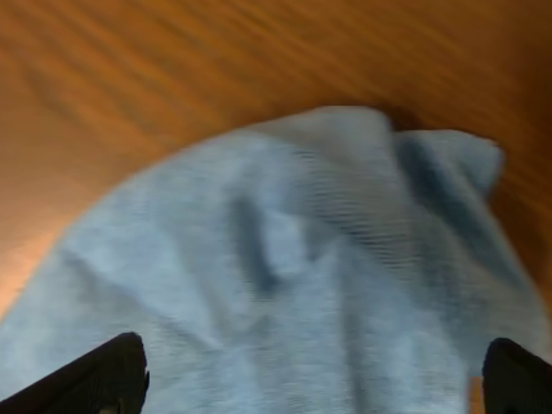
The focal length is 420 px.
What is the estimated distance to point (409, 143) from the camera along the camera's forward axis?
19.1cm

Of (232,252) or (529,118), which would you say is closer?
(232,252)

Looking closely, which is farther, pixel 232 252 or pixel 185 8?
pixel 185 8

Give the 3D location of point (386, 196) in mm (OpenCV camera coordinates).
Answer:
(47, -4, 173)

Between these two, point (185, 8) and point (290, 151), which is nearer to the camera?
point (290, 151)

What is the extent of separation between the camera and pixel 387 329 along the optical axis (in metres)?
0.181

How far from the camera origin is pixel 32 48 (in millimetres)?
202

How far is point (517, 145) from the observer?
19.9cm

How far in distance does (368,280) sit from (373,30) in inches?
4.69

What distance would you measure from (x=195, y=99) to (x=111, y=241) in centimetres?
7.5

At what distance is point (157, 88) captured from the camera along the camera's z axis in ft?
0.661

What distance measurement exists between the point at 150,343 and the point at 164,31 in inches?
5.71

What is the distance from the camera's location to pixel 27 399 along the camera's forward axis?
69 mm

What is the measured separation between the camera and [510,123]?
19.9 centimetres

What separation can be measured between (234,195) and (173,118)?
55 millimetres

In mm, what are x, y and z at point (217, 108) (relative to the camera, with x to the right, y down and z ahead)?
(-27, -46, 201)

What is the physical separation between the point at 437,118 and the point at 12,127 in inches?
7.89

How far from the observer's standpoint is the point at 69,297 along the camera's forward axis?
0.661 ft

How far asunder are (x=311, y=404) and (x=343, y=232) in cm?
8.1

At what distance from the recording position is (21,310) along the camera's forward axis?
203mm

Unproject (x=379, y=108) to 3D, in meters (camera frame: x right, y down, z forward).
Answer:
(0.051, -0.047, 0.200)
